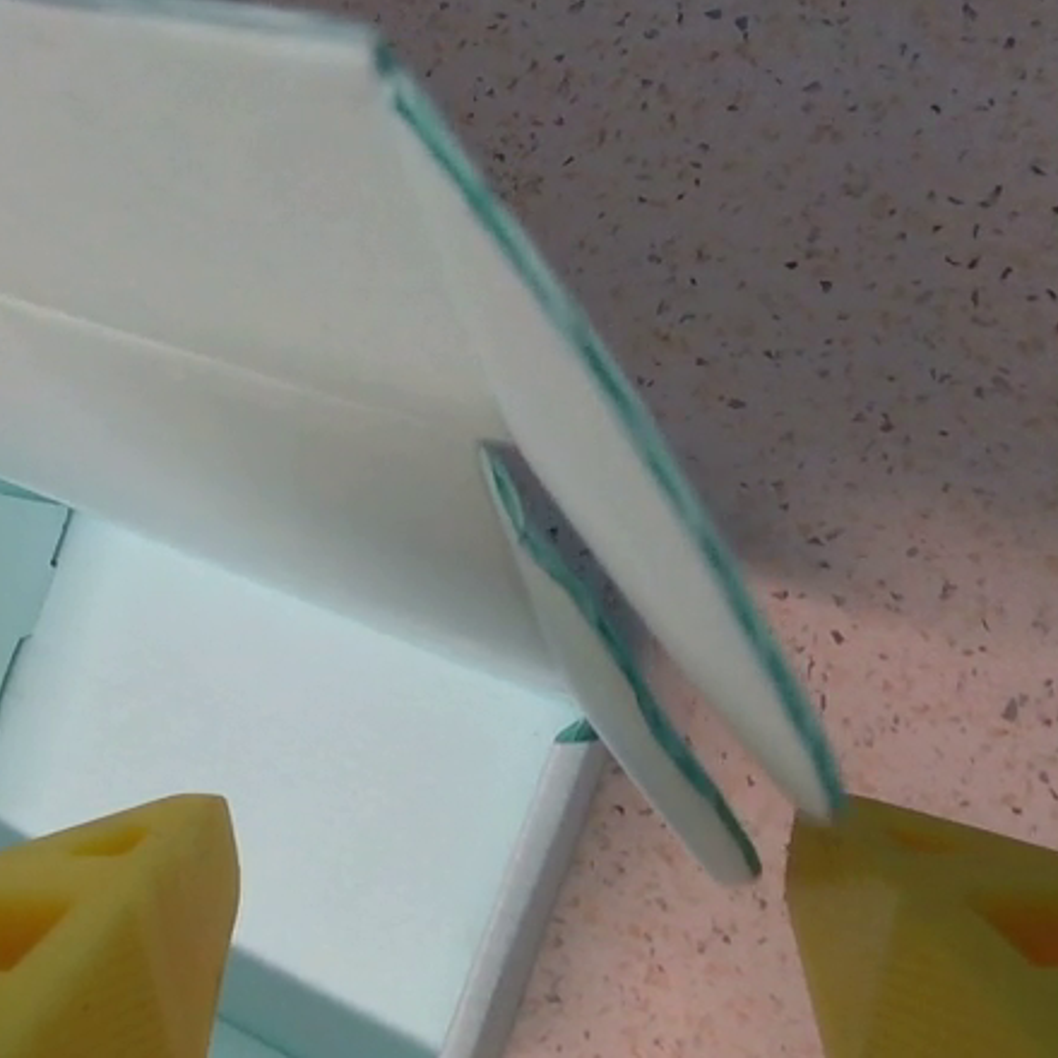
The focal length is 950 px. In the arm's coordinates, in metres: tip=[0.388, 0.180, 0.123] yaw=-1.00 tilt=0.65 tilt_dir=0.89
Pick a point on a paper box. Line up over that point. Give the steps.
Paper box: pixel (169, 263)
Where the gripper would land: (629, 728)
Error right in the image ≈ -0.017 m
Error up in the image ≈ 0.048 m
Image right, in the arm's axes = (cos(yaw), sin(yaw)) = (cos(-1.00), sin(-1.00)) = (0.540, -0.841)
Image up, in the arm's axes = (-sin(yaw), cos(yaw)) = (0.841, 0.540)
Move = error right × image right + error up × image up = -0.017 × (0.540, -0.841) + 0.048 × (0.841, 0.540) = (0.031, 0.040) m
Goal = tip + move = (0.388, 0.180) + (0.031, 0.040) = (0.419, 0.220) m
Distance to move = √(0.031² + 0.040²) = 0.051 m
Lined up already (within 0.02 m)? 0.051 ≥ 0.02, so no
